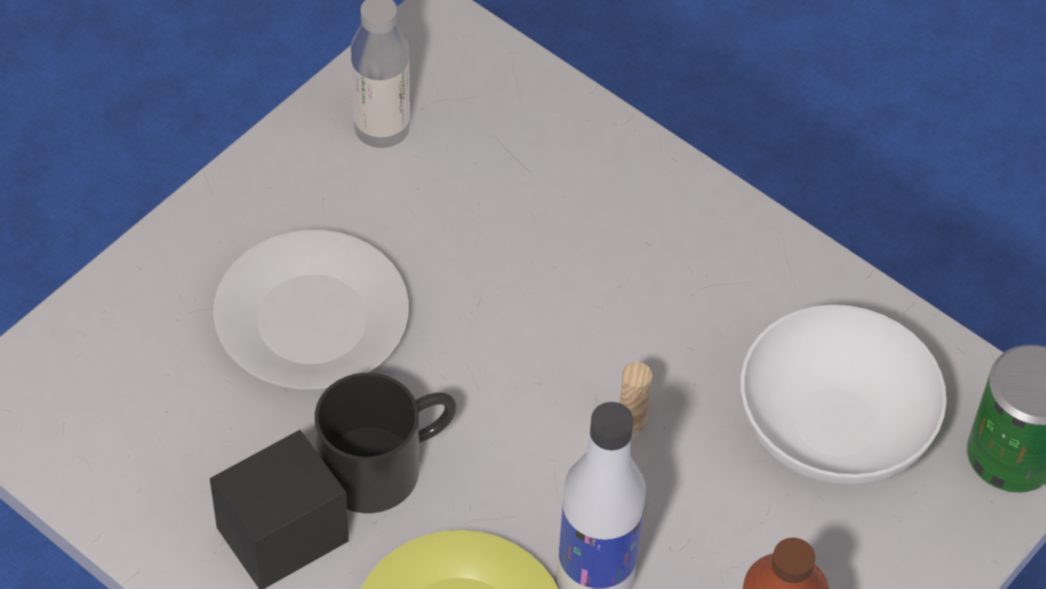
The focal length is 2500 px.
Query: What's the range from the camera to point (942, 13) in feet? Tell me briefly.
Result: The depth is 11.0 feet.
Query: i need the depth for the plate @ (310, 309)
Use feet. Tell me briefly.
Result: The plate @ (310, 309) sits about 6.8 feet away.
Query: Who's closer to the camera, point (1000, 7) or the bowl @ (842, 394)? Tell me briefly.
Result: The bowl @ (842, 394) is the nearer one.
